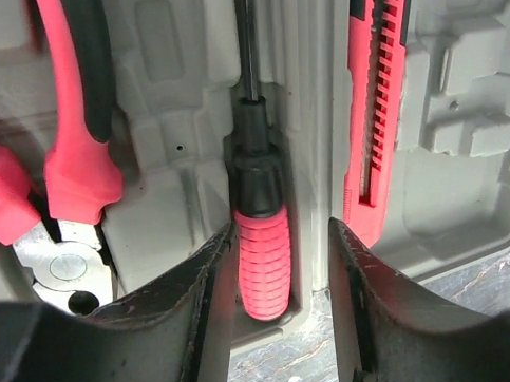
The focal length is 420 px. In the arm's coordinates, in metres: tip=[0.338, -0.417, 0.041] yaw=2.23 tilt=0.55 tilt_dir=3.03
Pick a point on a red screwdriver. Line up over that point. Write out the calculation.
Red screwdriver: pixel (257, 182)
Spot straight below the gripper: (278, 226)
Gap right in the image ≈ -0.007 m
Gap up in the image ≈ 0.020 m
Image right, in the arm's axes = (cos(yaw), sin(yaw)) = (cos(2.23), sin(2.23)) = (-0.612, 0.790)
Image up, in the arm's axes = (-sin(yaw), cos(yaw)) = (-0.790, -0.612)
Move = gap right * image right + gap up * image up = -0.007 * (-0.612, 0.790) + 0.020 * (-0.790, -0.612) = (-0.012, -0.018) m
Goal = tip + move = (0.338, -0.417) + (-0.012, -0.018) = (0.326, -0.435) m
Distance to move = sqrt((-0.012)^2 + (-0.018)^2) = 0.022 m
Lined up to begin with (within 0.02 m)? 0.022 >= 0.02, so no
